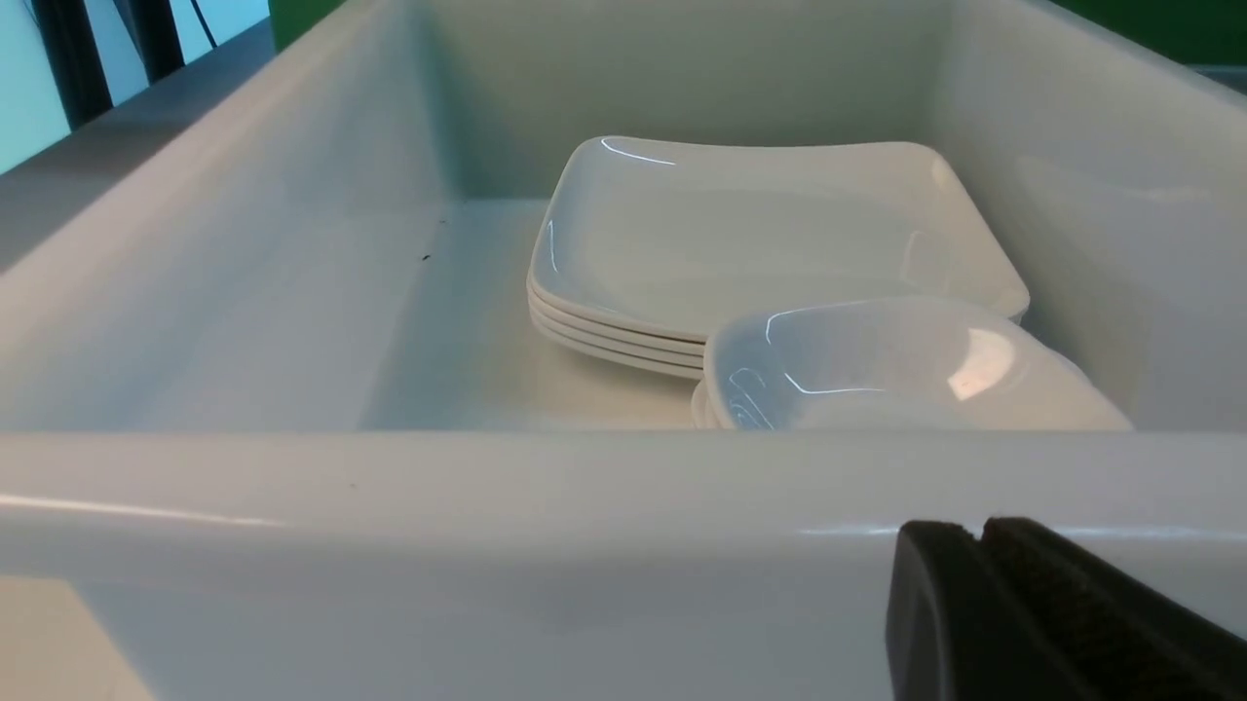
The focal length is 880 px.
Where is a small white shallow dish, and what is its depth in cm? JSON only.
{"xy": [898, 361], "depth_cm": 32.6}
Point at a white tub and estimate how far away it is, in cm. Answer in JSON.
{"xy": [309, 558], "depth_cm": 14.9}
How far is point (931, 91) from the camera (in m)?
0.582
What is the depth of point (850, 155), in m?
0.558
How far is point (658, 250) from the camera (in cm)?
46.6
